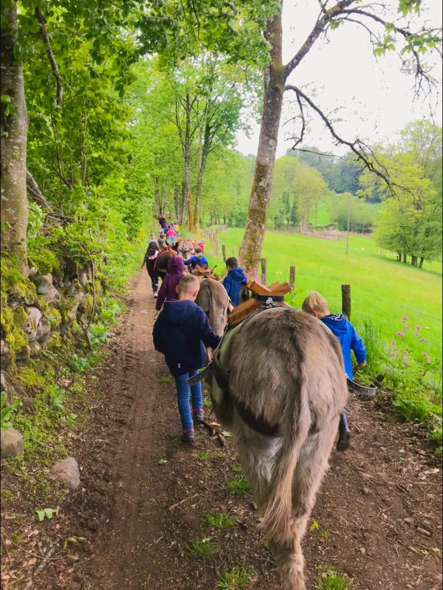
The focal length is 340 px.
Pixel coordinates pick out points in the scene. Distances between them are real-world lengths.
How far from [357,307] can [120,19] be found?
10.3 metres

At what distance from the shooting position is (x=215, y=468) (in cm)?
375

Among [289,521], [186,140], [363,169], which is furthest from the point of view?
[186,140]

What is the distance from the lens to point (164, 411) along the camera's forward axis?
15.9 ft

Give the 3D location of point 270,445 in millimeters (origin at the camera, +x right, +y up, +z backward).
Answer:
(337, -1026, -2324)

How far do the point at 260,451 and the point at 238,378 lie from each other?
524 millimetres

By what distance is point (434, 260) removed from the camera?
13414 millimetres

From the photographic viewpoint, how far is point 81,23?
4.55 m

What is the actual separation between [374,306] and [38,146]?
1099 cm

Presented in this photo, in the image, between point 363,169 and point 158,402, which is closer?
point 158,402

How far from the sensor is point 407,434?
4.42 meters

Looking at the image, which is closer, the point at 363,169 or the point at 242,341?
the point at 242,341

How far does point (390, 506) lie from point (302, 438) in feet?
6.86

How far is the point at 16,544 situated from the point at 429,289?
751 inches

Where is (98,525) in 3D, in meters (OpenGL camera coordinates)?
(-1.05, -1.97, -2.90)

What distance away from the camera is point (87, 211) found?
16.4 ft

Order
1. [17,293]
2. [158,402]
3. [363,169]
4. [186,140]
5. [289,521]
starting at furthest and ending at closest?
[186,140] → [363,169] → [158,402] → [17,293] → [289,521]

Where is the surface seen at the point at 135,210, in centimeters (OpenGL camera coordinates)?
(-318, 311, -1259)

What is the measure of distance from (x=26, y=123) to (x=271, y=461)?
4317 mm

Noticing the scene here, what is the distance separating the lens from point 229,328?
3.48 m

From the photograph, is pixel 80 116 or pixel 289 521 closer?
pixel 289 521

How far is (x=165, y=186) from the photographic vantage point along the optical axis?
4278cm

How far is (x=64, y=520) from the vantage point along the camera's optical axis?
287cm
